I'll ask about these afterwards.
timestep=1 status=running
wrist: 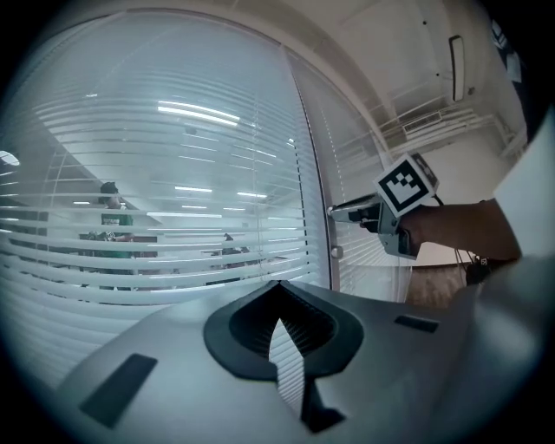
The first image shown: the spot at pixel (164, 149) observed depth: 133 mm
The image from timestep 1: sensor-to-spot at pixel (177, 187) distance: 143 mm
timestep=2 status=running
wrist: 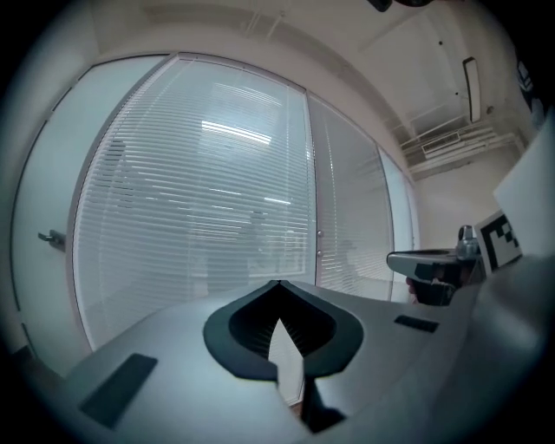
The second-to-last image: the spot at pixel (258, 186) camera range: 214 mm
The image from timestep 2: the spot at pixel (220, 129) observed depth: 470 mm
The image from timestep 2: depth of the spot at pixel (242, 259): 456 mm
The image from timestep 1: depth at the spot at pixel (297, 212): 253 mm
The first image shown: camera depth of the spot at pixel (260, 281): 191 mm
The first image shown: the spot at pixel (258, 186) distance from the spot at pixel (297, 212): 90 mm
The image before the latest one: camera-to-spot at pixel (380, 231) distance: 170 mm
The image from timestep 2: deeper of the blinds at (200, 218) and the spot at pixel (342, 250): the spot at pixel (342, 250)
